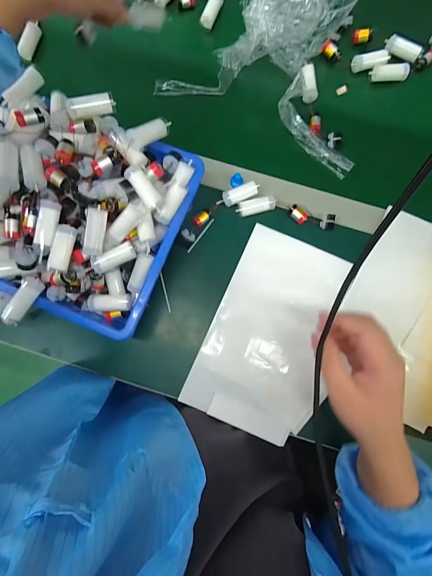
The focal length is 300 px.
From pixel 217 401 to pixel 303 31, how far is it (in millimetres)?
505

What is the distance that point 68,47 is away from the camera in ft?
1.554

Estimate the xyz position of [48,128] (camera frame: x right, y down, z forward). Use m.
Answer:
(-0.194, -0.185, 0.349)

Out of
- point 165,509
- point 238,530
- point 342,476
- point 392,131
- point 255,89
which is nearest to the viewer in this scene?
point 165,509

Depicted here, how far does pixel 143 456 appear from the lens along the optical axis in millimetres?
231

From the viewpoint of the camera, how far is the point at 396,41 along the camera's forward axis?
45.6 centimetres

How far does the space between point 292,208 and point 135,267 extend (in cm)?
22.7

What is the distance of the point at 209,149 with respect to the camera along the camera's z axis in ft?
1.981

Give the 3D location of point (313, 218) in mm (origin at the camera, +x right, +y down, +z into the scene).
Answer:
(135, -96, 416)

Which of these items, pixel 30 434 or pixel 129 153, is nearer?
pixel 30 434

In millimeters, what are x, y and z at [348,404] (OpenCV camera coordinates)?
(129, 114, 294)

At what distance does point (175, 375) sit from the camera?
0.401 meters

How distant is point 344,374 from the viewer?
296mm

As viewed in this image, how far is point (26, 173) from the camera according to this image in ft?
1.055

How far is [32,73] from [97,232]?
0.711ft

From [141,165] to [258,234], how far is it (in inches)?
6.80

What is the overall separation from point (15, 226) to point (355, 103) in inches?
20.55

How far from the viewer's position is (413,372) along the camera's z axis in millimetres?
395

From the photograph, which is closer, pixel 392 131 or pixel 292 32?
pixel 292 32

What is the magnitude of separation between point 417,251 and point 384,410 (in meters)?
0.246

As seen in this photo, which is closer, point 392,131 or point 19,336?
point 19,336

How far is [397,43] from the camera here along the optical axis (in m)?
0.454

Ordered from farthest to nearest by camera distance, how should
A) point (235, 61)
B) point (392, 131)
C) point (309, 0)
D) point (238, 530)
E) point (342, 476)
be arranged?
1. point (392, 131)
2. point (235, 61)
3. point (309, 0)
4. point (342, 476)
5. point (238, 530)
